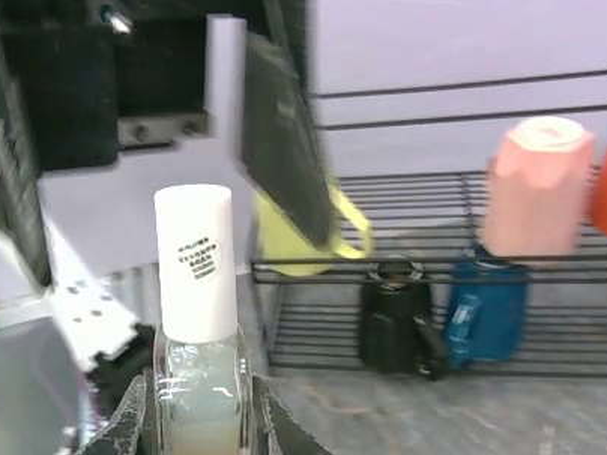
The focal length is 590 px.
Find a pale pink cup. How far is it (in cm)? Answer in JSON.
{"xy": [540, 174], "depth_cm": 48.1}
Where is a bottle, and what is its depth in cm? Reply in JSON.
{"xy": [202, 374], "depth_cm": 12.3}
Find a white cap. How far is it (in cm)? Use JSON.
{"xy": [196, 227], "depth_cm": 11.3}
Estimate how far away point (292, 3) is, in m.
0.18
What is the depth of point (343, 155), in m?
0.81
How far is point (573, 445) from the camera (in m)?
0.55
